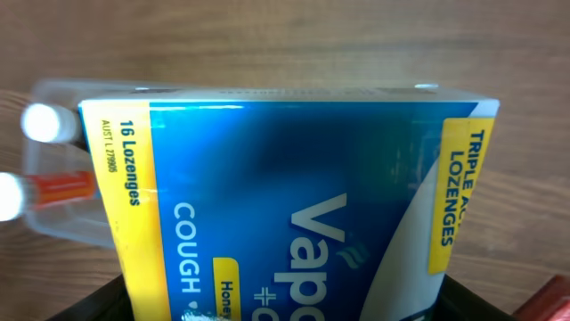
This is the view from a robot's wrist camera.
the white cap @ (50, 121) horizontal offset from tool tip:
17.9 centimeters left
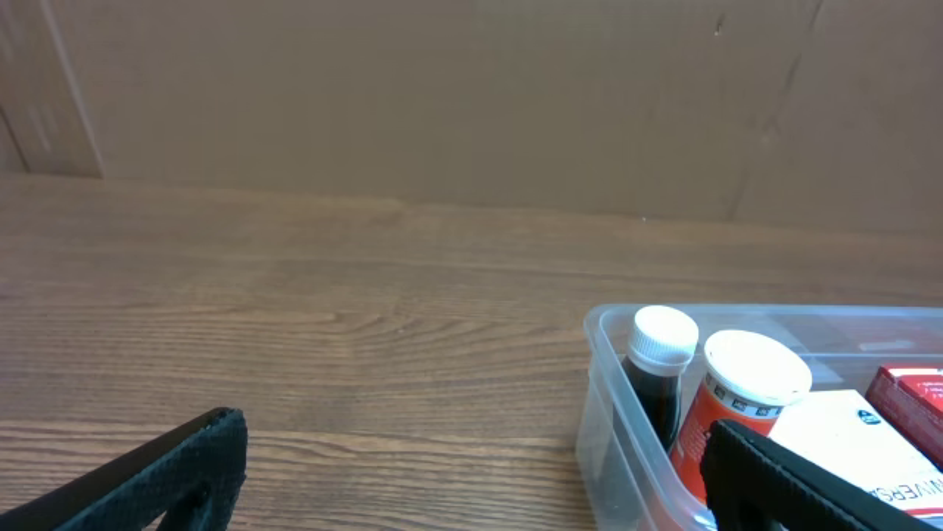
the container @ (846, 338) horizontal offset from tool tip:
22.2 centimeters right
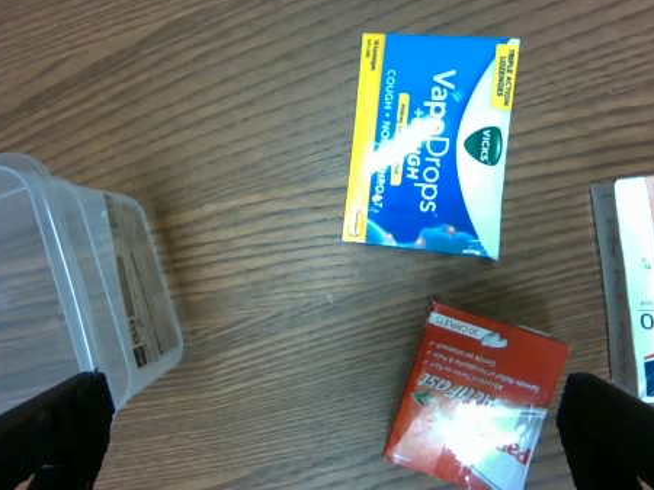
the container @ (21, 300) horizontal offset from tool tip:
20.5 centimeters left
